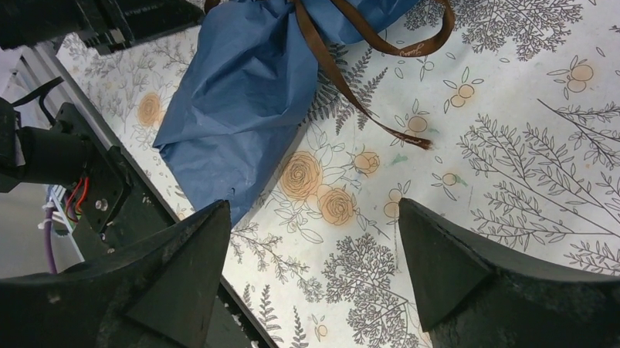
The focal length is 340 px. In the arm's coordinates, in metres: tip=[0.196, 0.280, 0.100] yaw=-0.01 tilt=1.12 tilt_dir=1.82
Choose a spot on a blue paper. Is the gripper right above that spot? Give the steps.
Blue paper: pixel (243, 96)
Spot straight below the gripper: (381, 214)
Error right in the picture ≈ -0.071 m
Error up in the picture ≈ 0.076 m
Picture right, in the arm's axes = (cos(yaw), sin(yaw)) = (cos(-0.01), sin(-0.01)) = (1.000, -0.010)
Picture up, in the arm's axes = (-sin(yaw), cos(yaw)) = (0.010, 1.000)
Move = error right × picture right + error up × picture up = -0.071 × (1.000, -0.010) + 0.076 × (0.010, 1.000) = (-0.070, 0.077) m
Target = tip + move = (0.196, 0.280) + (-0.070, 0.077) = (0.126, 0.357) m
Length of the move = √((-0.070)² + 0.077²) = 0.104 m
Lined up (within 0.02 m)? 0.104 ≥ 0.02, so no
